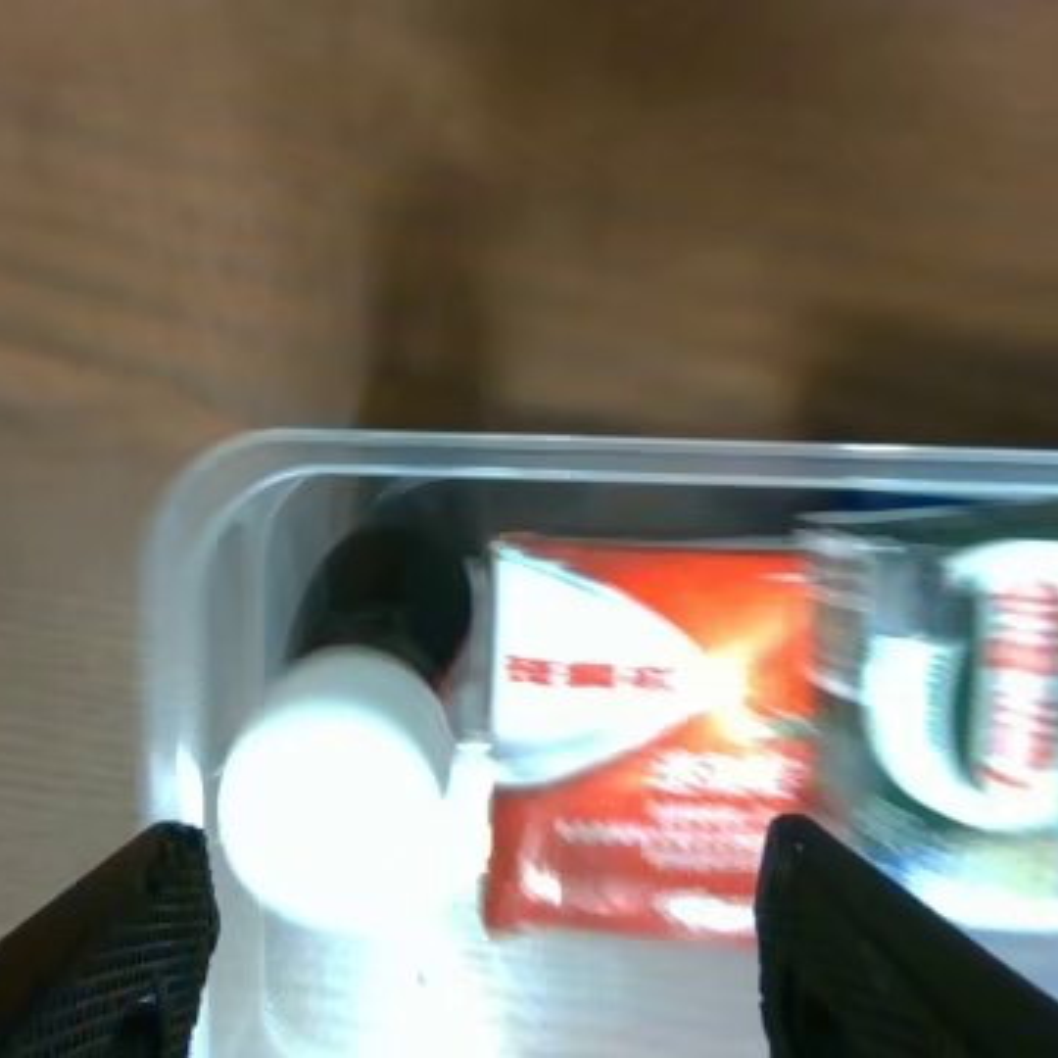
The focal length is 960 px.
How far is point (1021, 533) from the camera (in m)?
0.17
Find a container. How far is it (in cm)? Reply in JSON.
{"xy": [448, 994], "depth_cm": 25.5}
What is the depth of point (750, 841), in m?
0.20
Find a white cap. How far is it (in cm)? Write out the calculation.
Pixel: (330, 783)
Endpoints: (331, 929), (340, 647)
Apparent size = sqrt((340 - 331)^2 + (929 - 647)^2) = 282 px
Real size ≈ 3.6 cm
Distance = focal length * real size / apparent size = 960 * 3.6 / 282 = 12.3 cm
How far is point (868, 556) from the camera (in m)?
0.17
